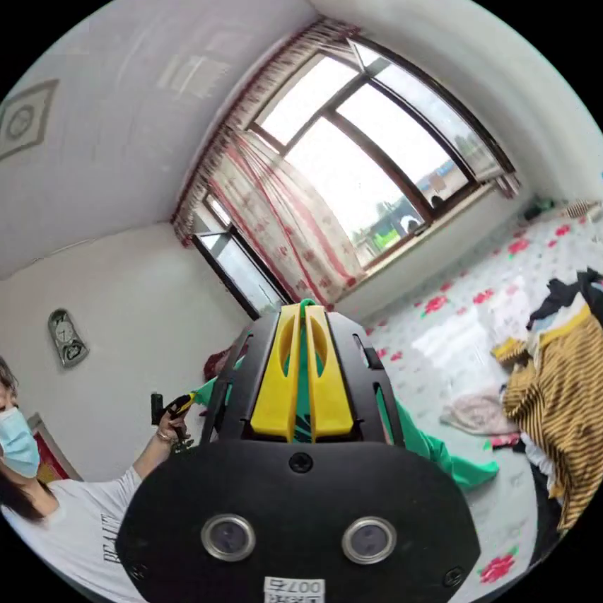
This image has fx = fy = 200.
Comparing the point at 341,148 with the point at 208,303, the nearer to the camera is the point at 341,148.
Measured from the camera, the point at 361,297 is 1.85 metres away.
Out of the point at 139,405 and the point at 157,204, the one further from the camera is the point at 157,204.
